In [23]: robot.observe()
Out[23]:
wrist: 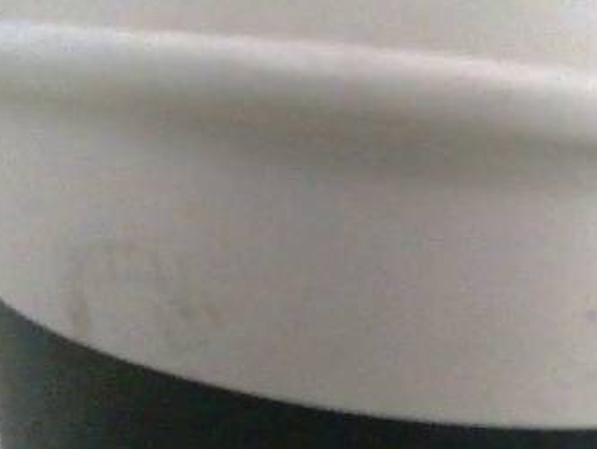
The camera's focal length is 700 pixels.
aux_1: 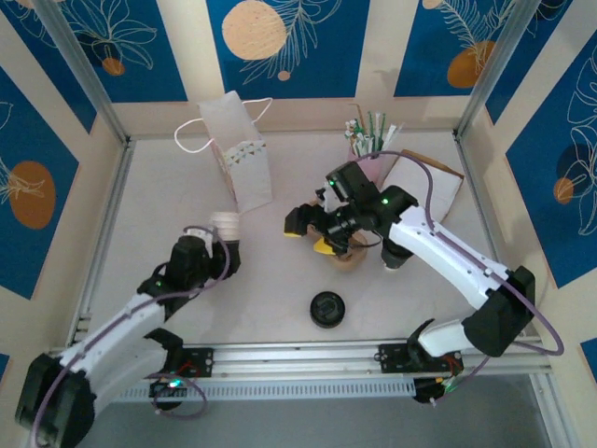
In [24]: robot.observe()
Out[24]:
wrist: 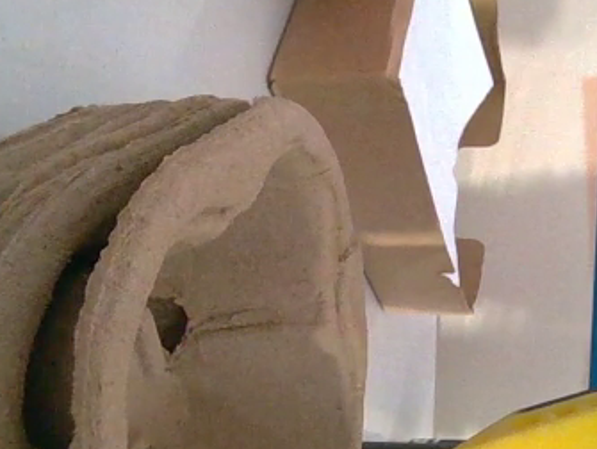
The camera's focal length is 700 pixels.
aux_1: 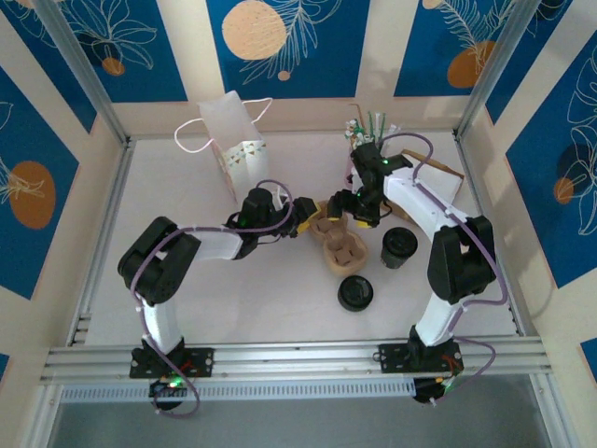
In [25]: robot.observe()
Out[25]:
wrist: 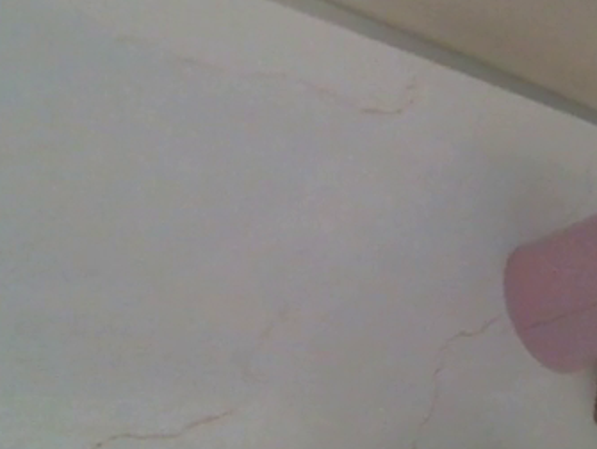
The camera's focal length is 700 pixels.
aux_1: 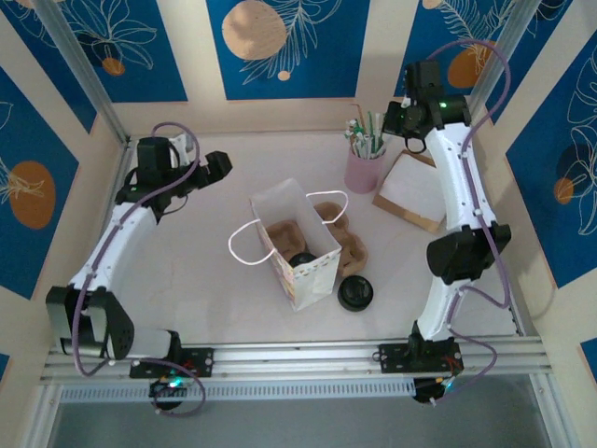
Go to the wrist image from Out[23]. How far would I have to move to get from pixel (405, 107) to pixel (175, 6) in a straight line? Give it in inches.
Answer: 0.7
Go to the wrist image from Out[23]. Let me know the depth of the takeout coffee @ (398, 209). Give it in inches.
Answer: 1.7
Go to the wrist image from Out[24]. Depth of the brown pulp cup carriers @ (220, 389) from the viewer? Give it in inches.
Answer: 6.1
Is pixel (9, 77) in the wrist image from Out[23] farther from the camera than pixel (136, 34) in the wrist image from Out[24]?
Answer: no
